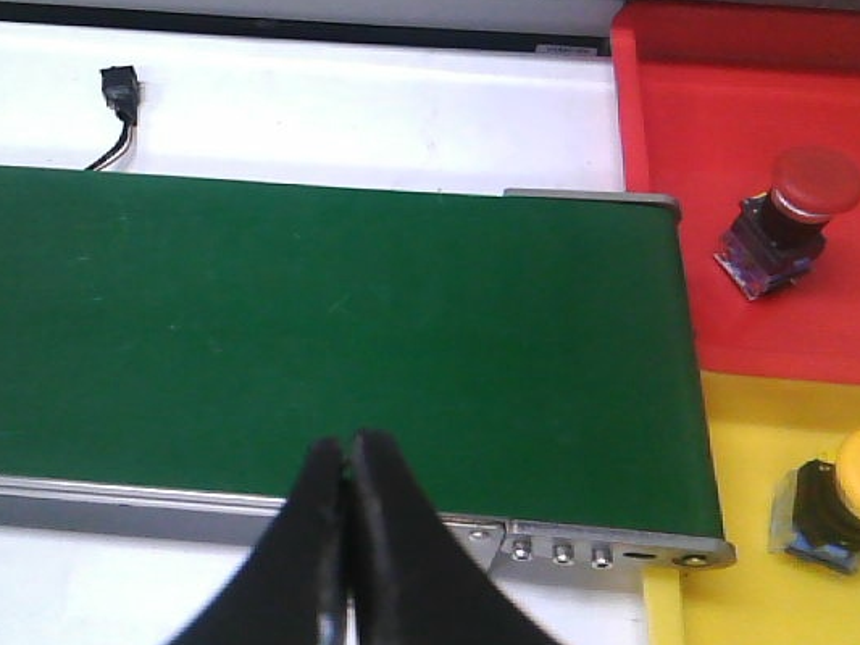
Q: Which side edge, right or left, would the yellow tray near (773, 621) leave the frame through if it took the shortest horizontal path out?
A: right
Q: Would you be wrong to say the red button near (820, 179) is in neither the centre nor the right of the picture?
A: yes
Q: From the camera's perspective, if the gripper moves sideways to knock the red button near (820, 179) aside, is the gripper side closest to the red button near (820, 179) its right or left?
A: right
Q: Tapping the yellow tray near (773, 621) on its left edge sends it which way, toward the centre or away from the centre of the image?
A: away from the centre
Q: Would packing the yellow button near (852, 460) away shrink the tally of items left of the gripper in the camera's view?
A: no
